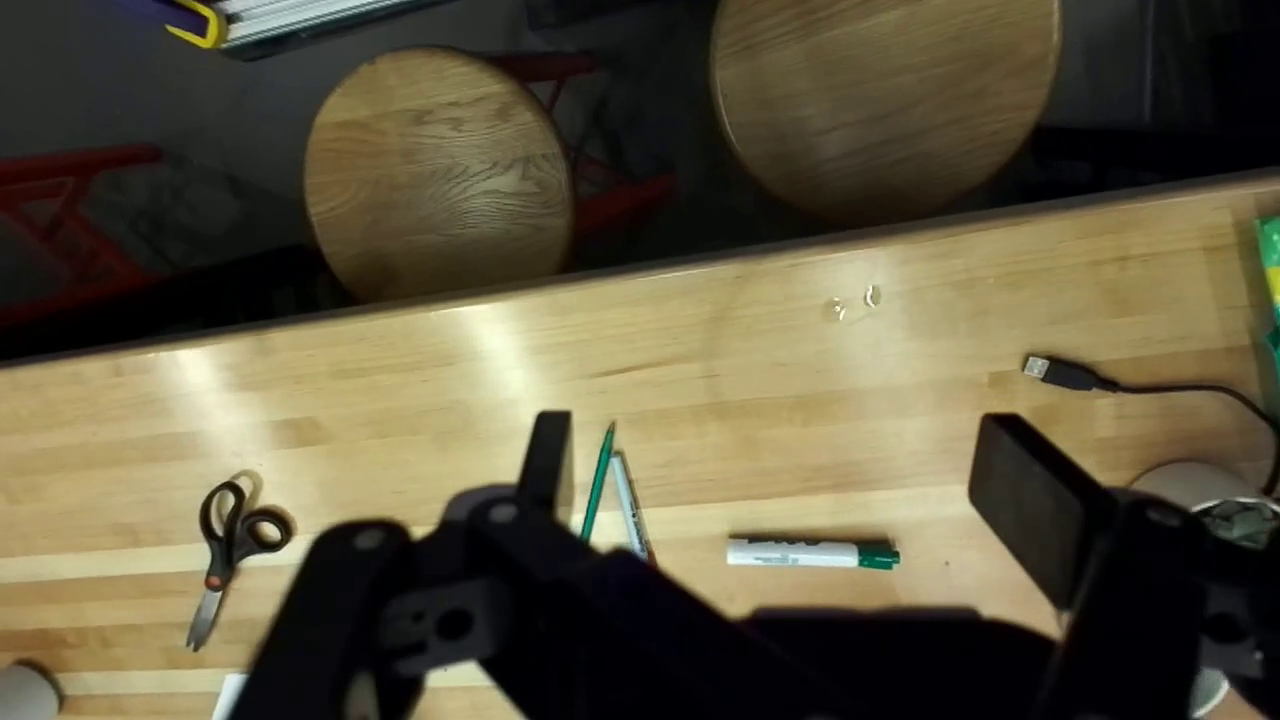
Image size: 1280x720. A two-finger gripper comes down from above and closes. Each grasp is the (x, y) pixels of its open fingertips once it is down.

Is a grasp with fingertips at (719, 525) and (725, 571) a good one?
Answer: No

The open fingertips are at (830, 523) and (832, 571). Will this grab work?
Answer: Yes

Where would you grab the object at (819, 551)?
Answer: [[802, 582], [812, 508]]

